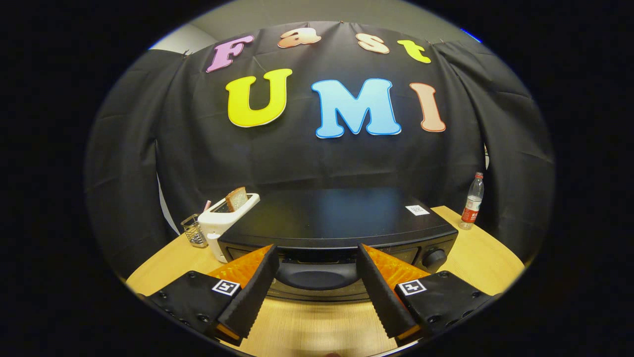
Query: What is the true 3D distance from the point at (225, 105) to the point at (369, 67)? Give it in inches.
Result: 27.1 in
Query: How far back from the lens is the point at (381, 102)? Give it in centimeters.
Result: 56.5 cm
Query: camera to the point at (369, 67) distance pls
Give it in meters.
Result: 0.524 m
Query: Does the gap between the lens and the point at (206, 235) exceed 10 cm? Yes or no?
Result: Yes
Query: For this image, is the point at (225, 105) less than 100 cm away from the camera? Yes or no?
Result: Yes
